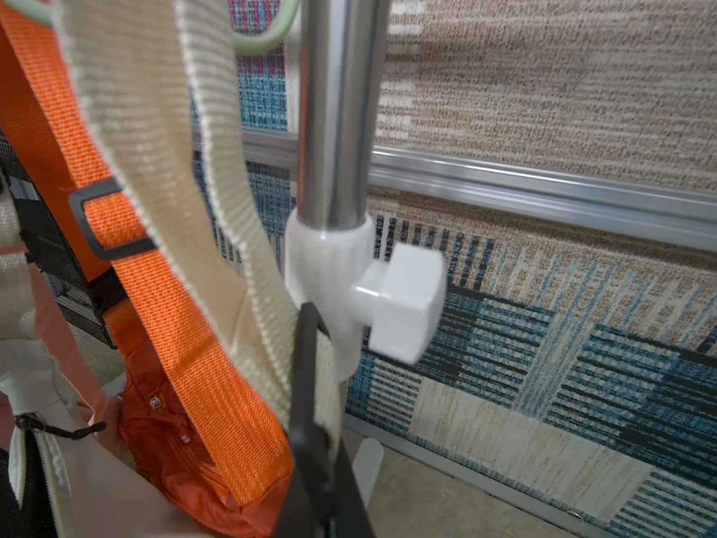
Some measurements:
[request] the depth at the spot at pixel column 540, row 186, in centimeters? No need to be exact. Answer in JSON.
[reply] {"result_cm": 26}
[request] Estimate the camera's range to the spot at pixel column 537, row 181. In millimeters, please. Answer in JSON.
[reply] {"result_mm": 264}
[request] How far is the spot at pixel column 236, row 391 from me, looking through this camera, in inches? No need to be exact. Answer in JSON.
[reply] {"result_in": 6}
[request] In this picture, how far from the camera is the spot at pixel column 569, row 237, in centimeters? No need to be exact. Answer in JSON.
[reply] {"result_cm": 33}
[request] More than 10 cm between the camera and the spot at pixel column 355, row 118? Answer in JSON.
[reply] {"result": false}
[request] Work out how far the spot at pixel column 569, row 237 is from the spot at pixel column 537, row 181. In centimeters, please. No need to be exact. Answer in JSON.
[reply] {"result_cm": 10}
